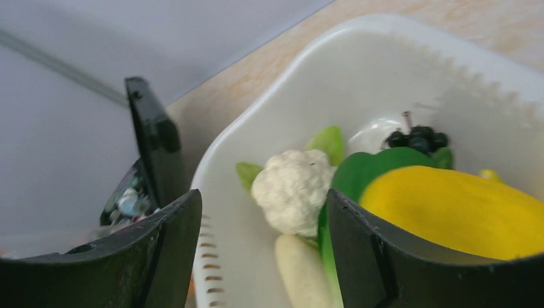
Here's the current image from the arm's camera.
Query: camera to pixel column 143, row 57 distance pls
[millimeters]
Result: 774 mm.
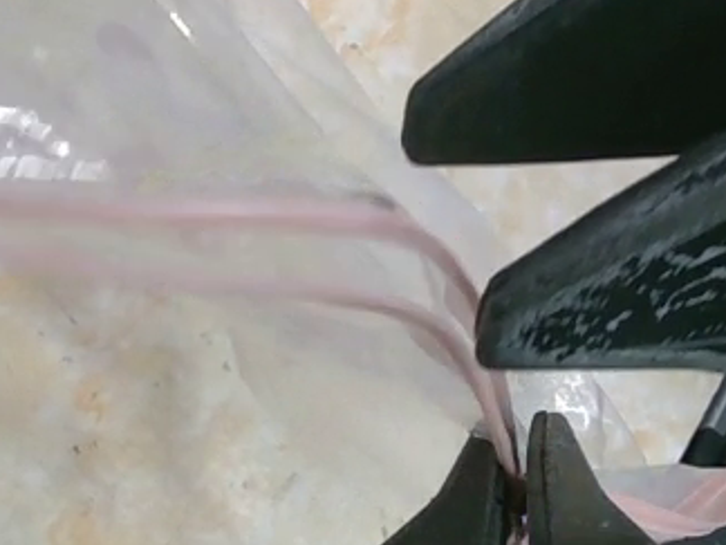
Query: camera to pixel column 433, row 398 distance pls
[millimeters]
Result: 407 mm.
